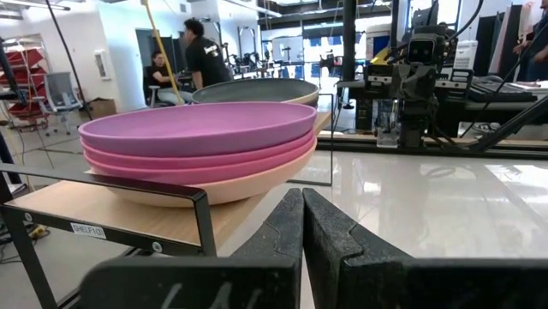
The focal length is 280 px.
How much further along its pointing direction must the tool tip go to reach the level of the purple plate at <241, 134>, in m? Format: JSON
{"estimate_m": 0.066}
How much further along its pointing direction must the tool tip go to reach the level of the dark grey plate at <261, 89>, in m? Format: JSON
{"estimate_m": 0.409}
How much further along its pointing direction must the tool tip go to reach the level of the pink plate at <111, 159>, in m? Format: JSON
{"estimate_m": 0.063}
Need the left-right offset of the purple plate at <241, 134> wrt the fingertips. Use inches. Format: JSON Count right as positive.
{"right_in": -1.2}
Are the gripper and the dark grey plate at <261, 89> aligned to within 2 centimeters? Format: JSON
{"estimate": false}
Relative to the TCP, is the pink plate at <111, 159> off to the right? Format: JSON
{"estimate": false}
